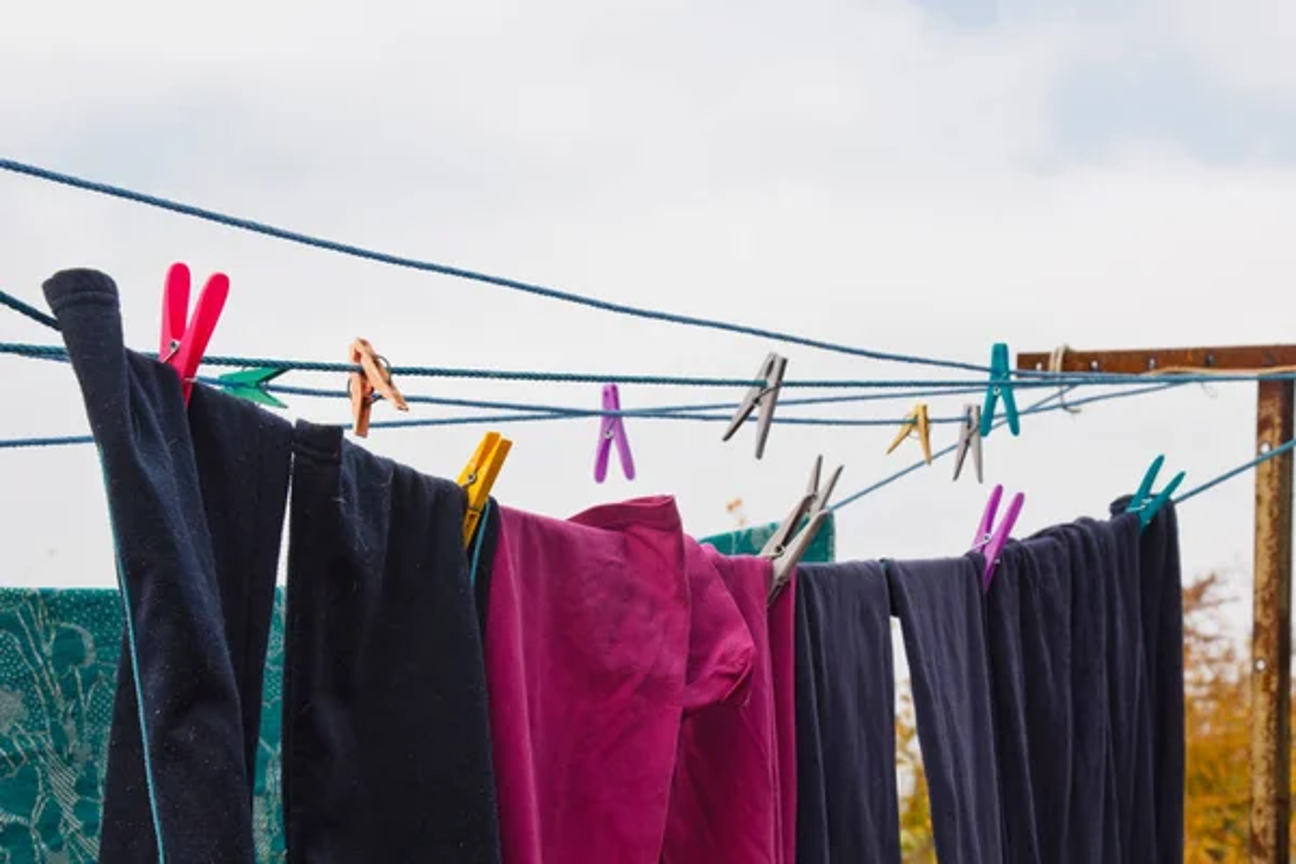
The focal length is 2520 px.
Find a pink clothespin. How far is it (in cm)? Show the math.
Position in the image: (195, 329)
Edges: (184, 400), (186, 266)
Size in the image = √((186 − 184)² + (400 − 266)²) = 134 px
Physical size ≈ 6.2 cm
Distance = focal length × physical size / size in the image = 2520 × 6.2 / 134 = 116.6 cm
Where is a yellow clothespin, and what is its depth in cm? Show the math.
Position in the image: (482, 478)
Edges: (465, 545), (495, 433)
Size in the image = √((495 − 465)² + (545 − 433)²) = 116 px
Physical size ≈ 6.0 cm
Distance = focal length × physical size / size in the image = 2520 × 6.0 / 116 = 130.3 cm
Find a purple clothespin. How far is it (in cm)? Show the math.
Position in the image: (994, 534)
Edges: (981, 588), (1003, 489)
Size in the image = √((1003 − 981)² + (588 − 489)²) = 101 px
Physical size ≈ 7.2 cm
Distance = focal length × physical size / size in the image = 2520 × 7.2 / 101 = 179.6 cm
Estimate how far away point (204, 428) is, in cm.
117.3
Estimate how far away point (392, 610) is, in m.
1.244
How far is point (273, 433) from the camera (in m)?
1.196
